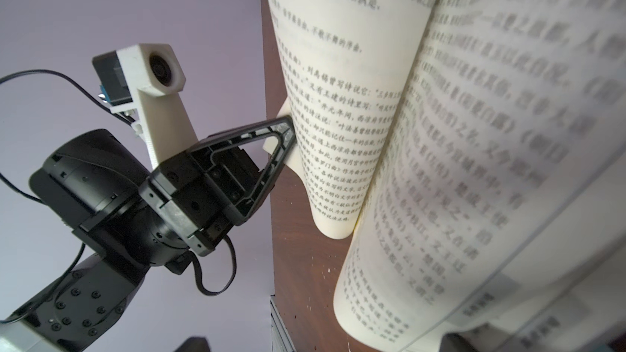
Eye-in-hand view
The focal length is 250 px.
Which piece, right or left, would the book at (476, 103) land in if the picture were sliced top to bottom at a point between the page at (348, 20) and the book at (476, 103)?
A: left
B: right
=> B
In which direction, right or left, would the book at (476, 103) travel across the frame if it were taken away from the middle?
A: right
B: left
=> A
